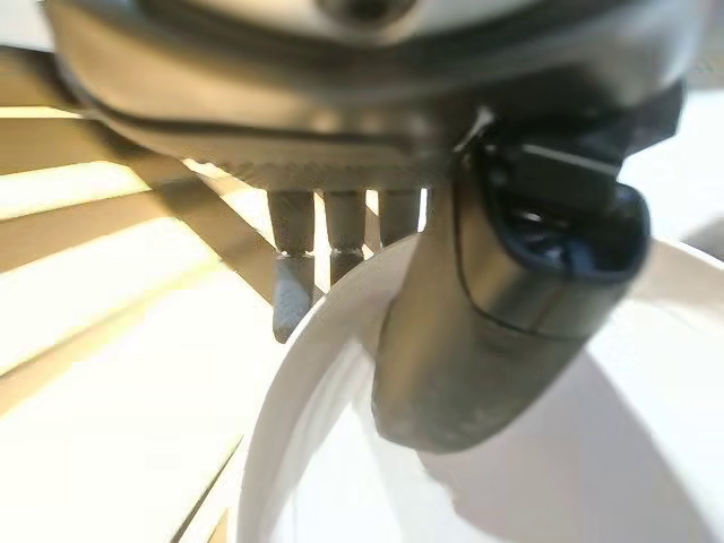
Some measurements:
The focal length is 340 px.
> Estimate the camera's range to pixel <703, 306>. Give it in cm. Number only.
10.1
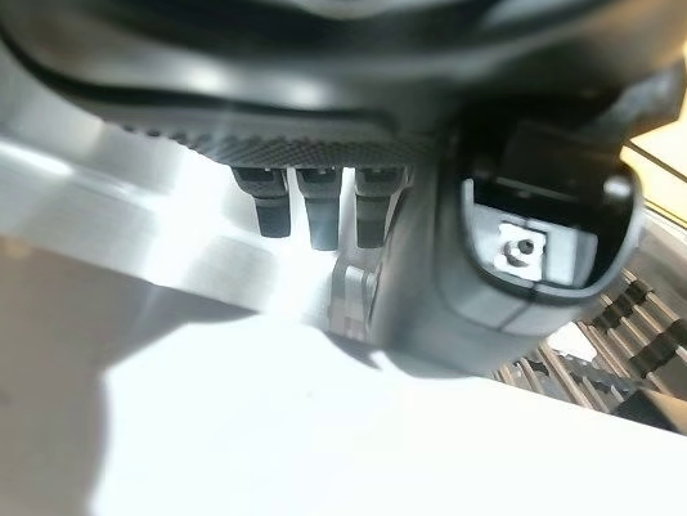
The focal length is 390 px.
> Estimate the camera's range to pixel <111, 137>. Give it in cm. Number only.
39.7
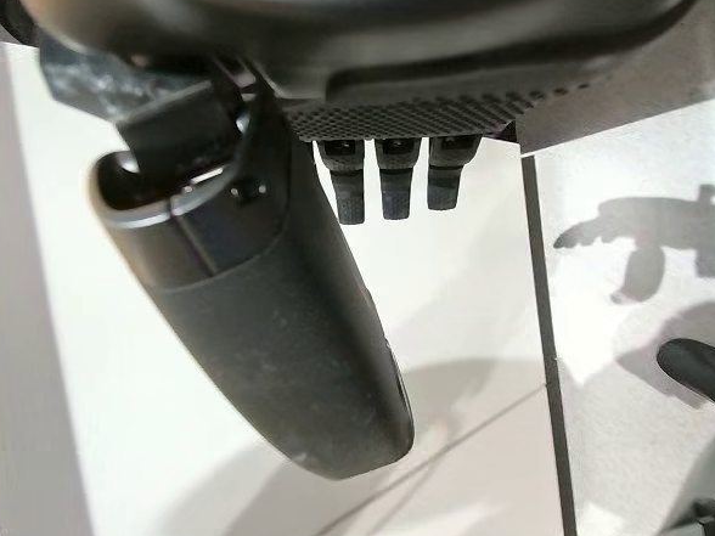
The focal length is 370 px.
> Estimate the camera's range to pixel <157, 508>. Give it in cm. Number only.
25.5
